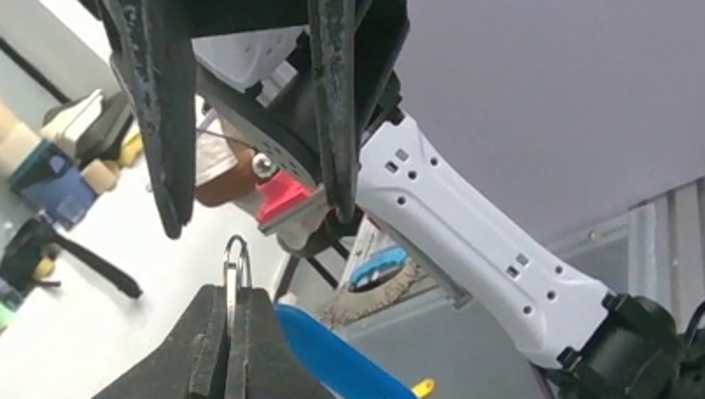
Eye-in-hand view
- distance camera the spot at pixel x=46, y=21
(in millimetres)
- approximately 3100 millimetres
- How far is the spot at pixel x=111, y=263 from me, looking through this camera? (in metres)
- approximately 2.706 metres
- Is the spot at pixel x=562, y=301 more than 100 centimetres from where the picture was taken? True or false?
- false
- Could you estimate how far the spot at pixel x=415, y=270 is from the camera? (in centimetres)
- approximately 105.7 centimetres
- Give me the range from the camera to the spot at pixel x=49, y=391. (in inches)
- approximately 94.5 inches
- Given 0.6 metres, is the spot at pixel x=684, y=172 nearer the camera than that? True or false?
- false
